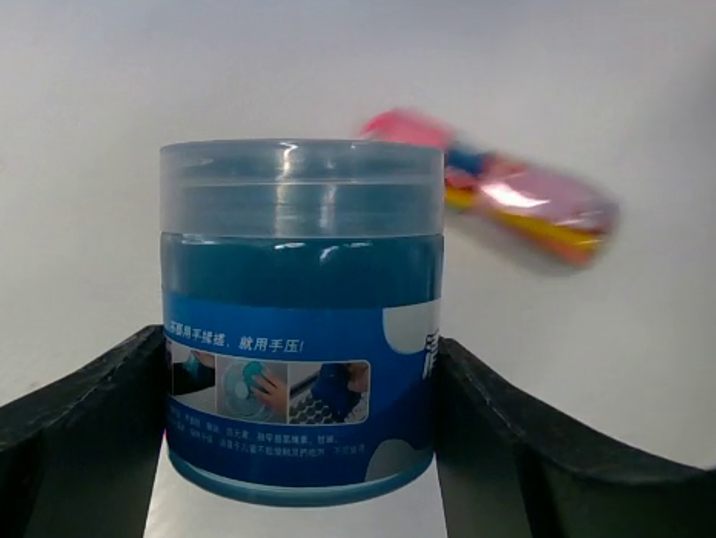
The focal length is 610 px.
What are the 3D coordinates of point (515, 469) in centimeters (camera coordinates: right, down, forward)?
(2.1, 2.7, 8.2)

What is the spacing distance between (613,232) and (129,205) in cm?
26.8

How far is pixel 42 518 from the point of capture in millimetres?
78

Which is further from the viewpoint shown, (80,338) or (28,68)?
(28,68)

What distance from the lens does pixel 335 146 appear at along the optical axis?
0.358 ft

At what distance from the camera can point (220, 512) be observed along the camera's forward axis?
262 mm

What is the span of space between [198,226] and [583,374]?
0.866ft

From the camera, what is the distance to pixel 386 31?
37.0 centimetres

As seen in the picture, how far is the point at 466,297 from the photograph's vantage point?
32.2 cm

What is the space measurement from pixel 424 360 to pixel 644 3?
0.403 metres

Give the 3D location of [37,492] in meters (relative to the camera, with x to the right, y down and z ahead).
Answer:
(-0.042, 0.030, 0.076)

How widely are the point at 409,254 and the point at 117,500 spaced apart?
7.1 cm

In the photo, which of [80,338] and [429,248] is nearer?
[429,248]

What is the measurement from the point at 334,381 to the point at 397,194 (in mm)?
37

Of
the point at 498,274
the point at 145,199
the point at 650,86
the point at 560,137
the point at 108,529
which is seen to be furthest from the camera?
the point at 650,86

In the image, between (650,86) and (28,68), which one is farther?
(650,86)

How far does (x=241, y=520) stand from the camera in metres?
0.263

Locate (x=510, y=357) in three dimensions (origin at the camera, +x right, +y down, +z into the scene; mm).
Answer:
(79, 46, 316)

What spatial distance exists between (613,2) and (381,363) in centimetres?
39.9

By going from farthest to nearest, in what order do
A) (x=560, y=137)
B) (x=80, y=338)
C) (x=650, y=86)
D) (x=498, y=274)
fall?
(x=650, y=86) > (x=560, y=137) > (x=498, y=274) > (x=80, y=338)

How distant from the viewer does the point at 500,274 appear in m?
0.331

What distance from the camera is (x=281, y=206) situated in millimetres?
108

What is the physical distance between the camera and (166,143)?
0.315m
